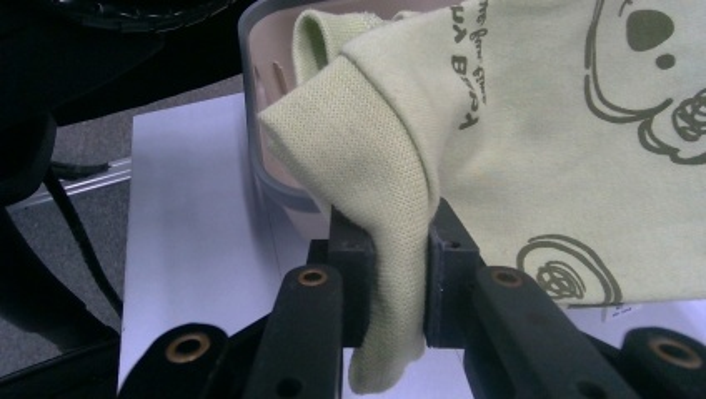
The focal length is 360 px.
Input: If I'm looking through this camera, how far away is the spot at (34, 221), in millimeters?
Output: 1087
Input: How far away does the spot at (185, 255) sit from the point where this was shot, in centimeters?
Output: 25.8
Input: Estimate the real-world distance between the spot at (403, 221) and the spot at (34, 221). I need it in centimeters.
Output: 140.1
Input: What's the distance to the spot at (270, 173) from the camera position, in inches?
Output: 7.7
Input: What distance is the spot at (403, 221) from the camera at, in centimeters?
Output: 8.2
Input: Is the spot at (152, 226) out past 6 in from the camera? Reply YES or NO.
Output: YES
